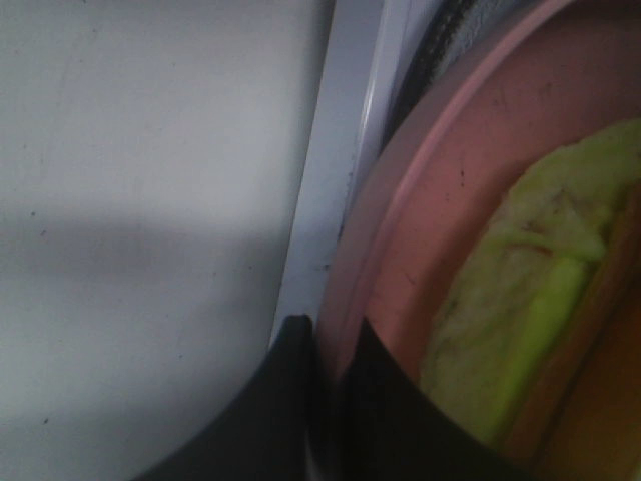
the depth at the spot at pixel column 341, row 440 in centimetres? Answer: Roughly 9.6 centimetres.
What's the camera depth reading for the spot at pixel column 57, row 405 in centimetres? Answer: Roughly 15.3 centimetres.
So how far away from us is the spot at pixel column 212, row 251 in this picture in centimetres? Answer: Roughly 16.9 centimetres.
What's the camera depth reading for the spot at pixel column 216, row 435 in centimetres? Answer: Roughly 7.0 centimetres.
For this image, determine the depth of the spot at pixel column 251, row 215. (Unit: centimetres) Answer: Roughly 17.3 centimetres.
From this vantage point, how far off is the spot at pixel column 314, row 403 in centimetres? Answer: Roughly 10.1 centimetres.
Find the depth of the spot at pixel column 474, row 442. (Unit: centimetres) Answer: Roughly 6.8 centimetres.
